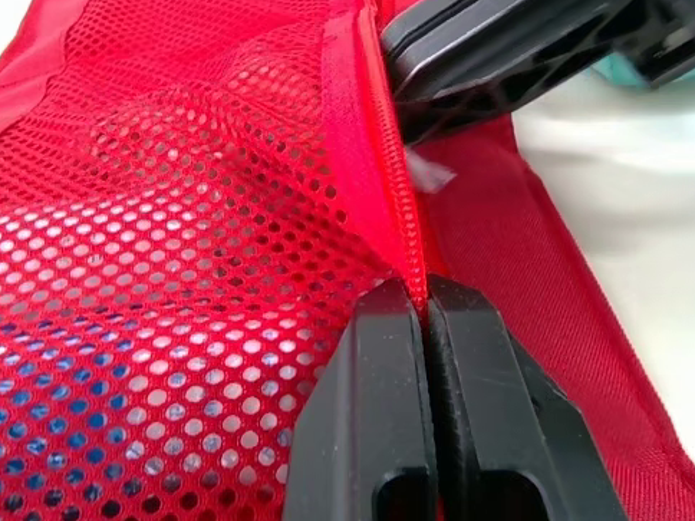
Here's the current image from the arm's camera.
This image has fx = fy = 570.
Report the depth difference of the spot at pixel (672, 204) with respect to the spot at pixel (114, 359).
Answer:
About 51 millimetres.
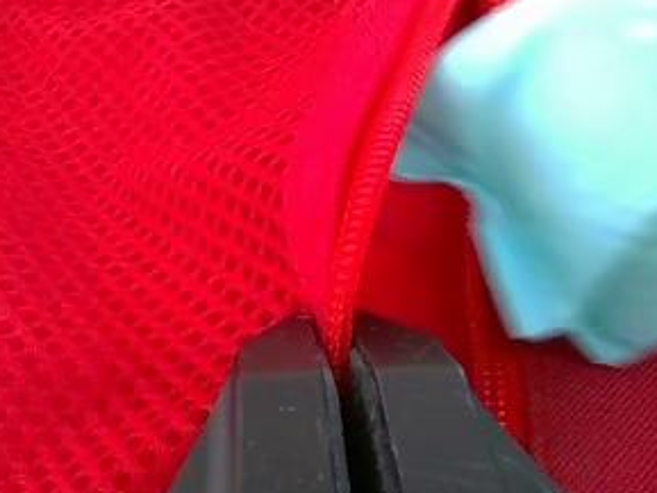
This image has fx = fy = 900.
Report the depth difference of the spot at pixel (62, 378) with respect to the spot at pixel (239, 391).
Answer:
About 42 millimetres.
